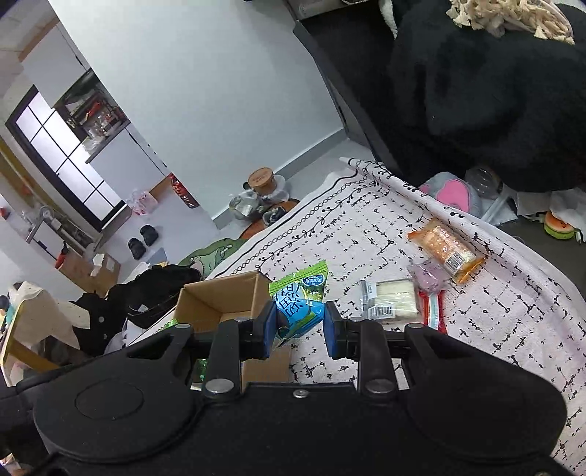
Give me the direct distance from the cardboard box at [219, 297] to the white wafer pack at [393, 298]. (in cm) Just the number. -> 24.9
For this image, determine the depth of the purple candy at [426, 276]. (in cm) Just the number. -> 29.3
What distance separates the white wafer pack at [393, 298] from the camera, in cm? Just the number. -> 30.6
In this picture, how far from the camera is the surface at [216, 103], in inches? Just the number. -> 44.5
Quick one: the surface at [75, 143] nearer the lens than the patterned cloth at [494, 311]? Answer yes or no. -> No
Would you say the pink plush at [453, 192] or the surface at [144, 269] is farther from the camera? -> surface at [144, 269]
